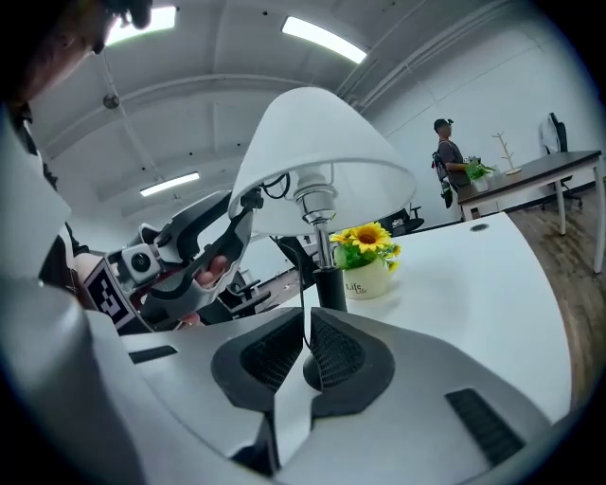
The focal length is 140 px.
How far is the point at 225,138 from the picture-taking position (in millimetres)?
2548

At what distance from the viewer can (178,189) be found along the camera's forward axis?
3.08m

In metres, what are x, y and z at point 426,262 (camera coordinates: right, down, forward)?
(0.327, 0.066, 0.315)

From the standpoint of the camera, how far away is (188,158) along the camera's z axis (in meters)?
2.52

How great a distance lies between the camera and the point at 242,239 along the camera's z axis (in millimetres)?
142

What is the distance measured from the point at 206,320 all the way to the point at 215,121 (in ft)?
10.55

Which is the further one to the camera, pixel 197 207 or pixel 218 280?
pixel 197 207

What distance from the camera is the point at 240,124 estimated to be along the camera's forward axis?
7.738 feet

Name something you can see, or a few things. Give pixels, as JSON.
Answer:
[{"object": "table lamp", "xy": [317, 170]}]

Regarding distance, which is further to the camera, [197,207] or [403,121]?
[403,121]

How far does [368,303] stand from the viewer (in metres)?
0.29

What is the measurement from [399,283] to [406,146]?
309.4cm

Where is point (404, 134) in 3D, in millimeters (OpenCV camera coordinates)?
(1894, -1953, 2035)

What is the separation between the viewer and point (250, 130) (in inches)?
103.32

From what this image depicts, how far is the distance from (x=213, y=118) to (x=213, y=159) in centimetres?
119.9

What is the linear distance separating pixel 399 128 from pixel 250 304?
3516 millimetres

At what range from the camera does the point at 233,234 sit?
0.14 meters

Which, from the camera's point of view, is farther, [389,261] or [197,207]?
[389,261]
